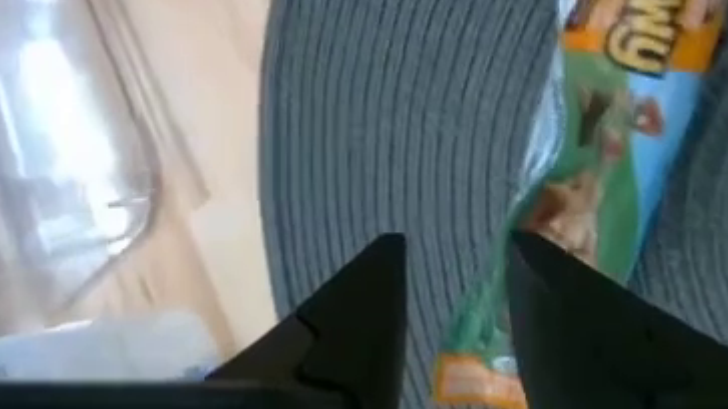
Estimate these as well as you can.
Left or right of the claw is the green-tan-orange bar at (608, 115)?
right
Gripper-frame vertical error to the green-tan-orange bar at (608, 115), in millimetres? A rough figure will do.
up 18 mm
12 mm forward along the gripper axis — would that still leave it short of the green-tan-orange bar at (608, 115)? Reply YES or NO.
YES
